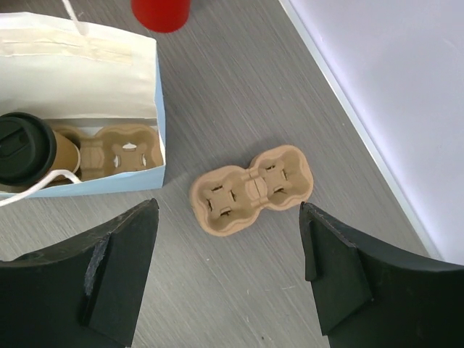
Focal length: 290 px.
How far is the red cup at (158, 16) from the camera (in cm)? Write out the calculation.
Actual size ≈ 9.4 cm
Endpoints: (135, 16), (188, 16)
Size in the image = 188 − 135 = 53 px
Distance from the camera = focal length × actual size / size in the image = 290 × 9.4 / 53 = 51.4 cm
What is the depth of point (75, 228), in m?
0.454
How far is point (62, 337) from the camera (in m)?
0.071
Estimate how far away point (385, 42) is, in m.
0.499
